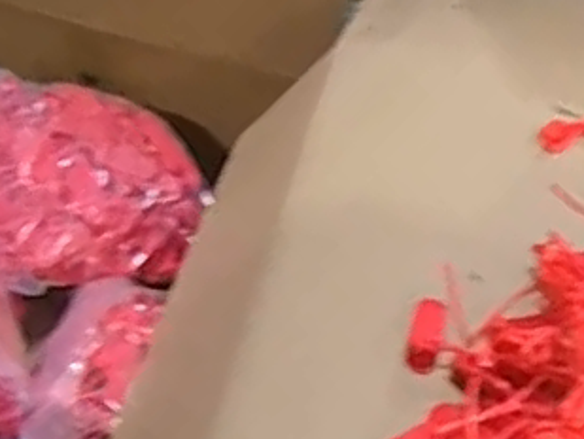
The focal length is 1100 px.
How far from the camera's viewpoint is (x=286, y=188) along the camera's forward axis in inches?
29.78

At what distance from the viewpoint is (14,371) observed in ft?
2.541

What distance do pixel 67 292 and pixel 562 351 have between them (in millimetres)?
441

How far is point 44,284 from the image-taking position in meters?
0.859

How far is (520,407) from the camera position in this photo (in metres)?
0.605

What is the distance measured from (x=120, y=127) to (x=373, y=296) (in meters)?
0.308

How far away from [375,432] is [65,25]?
0.781m

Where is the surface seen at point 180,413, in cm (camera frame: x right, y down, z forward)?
(-7.0, 12.2, 68.4)

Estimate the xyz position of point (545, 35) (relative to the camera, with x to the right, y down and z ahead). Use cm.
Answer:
(18.5, -13.3, 82.5)

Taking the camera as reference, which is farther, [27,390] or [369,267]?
[27,390]

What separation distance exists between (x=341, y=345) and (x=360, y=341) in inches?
0.46

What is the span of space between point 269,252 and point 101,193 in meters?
0.198

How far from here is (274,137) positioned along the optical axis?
82.2 centimetres

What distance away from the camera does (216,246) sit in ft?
2.589

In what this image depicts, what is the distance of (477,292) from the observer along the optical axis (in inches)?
26.84

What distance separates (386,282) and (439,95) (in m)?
0.169

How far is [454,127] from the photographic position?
76.3 centimetres

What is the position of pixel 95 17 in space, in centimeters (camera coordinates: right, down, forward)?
(-21.9, -22.1, 125.0)

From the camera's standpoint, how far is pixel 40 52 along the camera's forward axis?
4.233 ft
